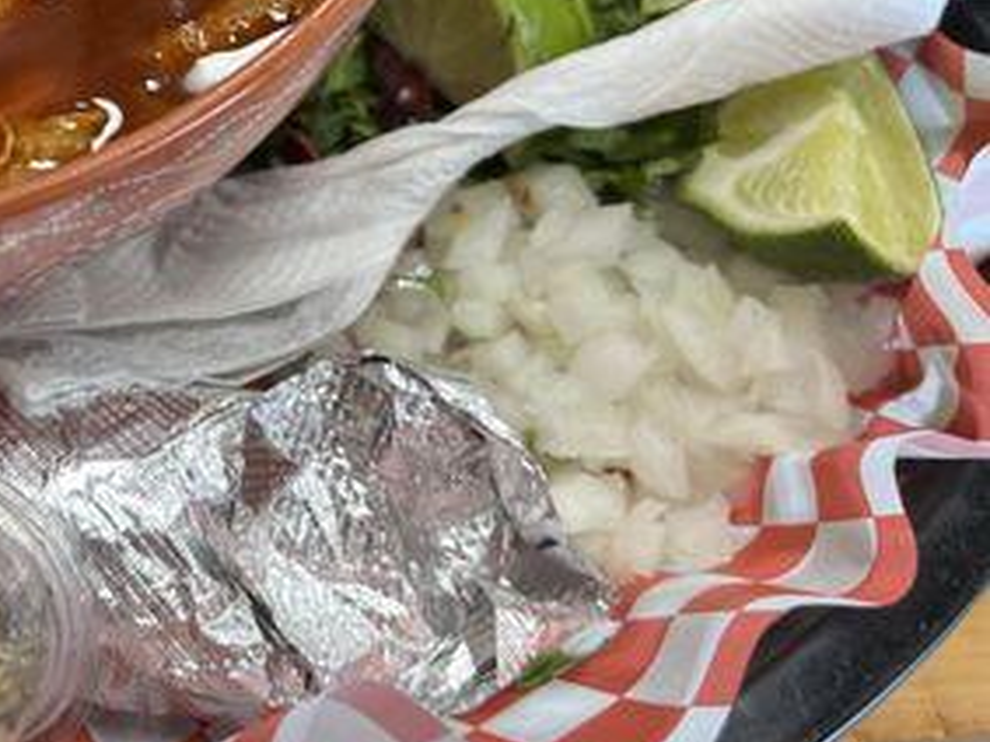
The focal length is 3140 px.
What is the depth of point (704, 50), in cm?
53.8
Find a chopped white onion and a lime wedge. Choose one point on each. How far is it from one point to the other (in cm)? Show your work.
Chopped white onion: at (627, 355), depth ≈ 54.7 cm
Lime wedge: at (820, 176), depth ≈ 53.7 cm
Offset across the image ≈ 4.4 cm
Depth offset = 54.7 − 53.7 = 1.0 cm
Total distance = √(offset across the image² + depth offset²) = √(4.4² + 1.0²) = 4.5 cm
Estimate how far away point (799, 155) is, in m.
0.54
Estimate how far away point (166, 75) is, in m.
0.48
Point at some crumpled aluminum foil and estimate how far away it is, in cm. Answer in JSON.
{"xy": [131, 477], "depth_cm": 51.6}
